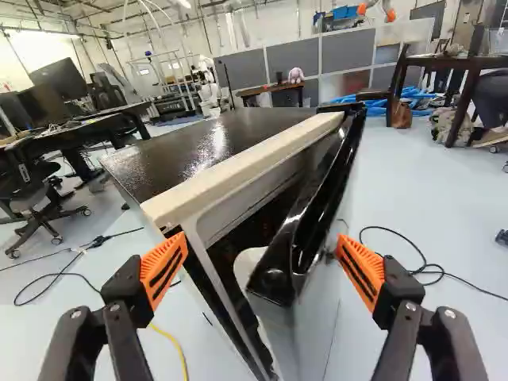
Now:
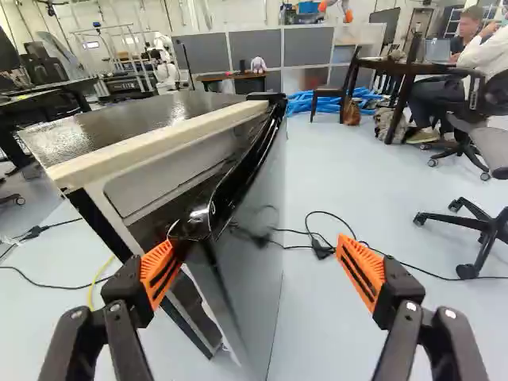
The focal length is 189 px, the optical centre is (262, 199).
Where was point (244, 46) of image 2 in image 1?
[281, 58]
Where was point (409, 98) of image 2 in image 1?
[473, 95]
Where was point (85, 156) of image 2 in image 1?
[178, 188]
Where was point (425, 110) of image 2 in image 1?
[494, 107]
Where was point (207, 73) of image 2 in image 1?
[246, 88]
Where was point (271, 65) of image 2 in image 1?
[308, 74]
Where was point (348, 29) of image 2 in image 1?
[391, 29]
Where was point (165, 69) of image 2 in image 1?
[209, 88]
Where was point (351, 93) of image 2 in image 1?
[399, 94]
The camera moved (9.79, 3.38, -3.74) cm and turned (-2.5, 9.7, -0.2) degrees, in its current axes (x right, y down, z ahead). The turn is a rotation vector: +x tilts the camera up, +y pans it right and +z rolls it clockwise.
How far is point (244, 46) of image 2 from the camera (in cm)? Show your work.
In image 1: (281, 58)
Lens distortion: small
With the camera's turn undone = (281, 58) rotated by (2.5, -9.7, 0.2) degrees = (250, 45)
Shift in x = 250 − 244 = 6 px, too small to triangulate
Depth ≈ 292.9 cm
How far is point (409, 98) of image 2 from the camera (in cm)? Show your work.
In image 1: (473, 95)
Lens distortion: too large to triangulate
Depth ≈ 188.8 cm
